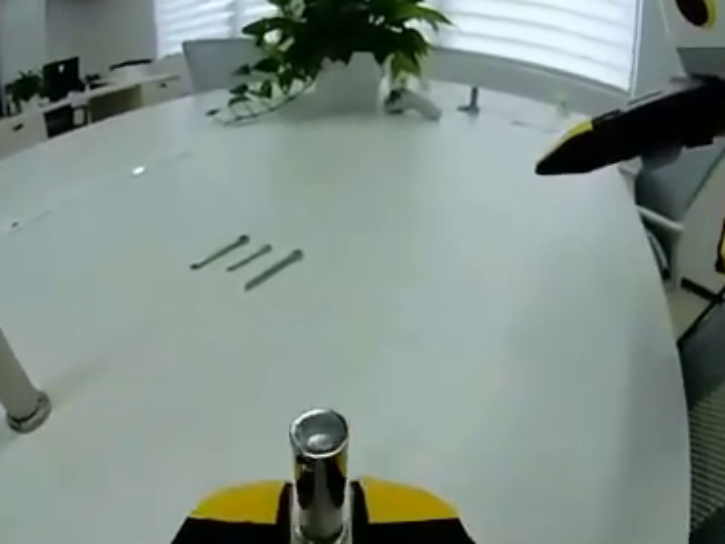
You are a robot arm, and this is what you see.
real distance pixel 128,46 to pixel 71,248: 4723 millimeters
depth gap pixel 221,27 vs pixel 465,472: 2721 millimeters
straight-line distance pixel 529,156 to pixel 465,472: 566 millimeters
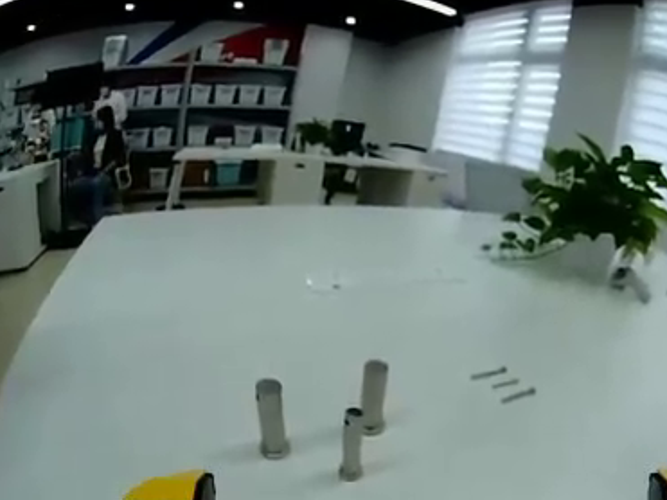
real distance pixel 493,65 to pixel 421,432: 4046 millimeters
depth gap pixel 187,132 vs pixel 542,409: 4311 millimeters
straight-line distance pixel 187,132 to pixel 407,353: 4986 millimeters
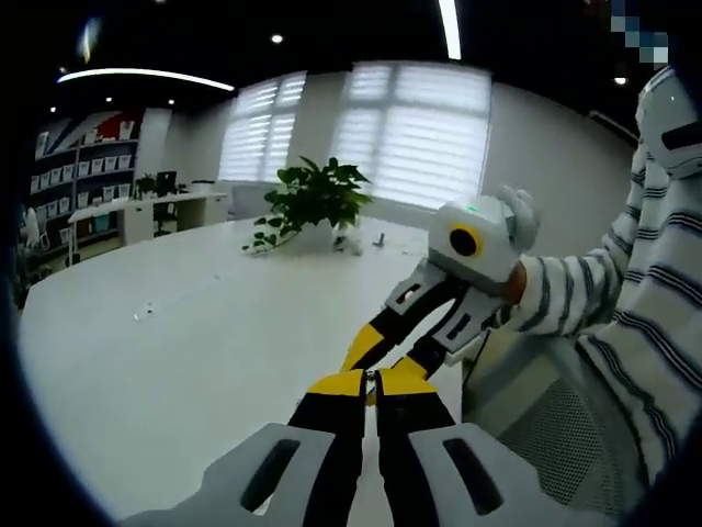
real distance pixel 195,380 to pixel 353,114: 2866 millimeters
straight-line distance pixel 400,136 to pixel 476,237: 2528 millimeters
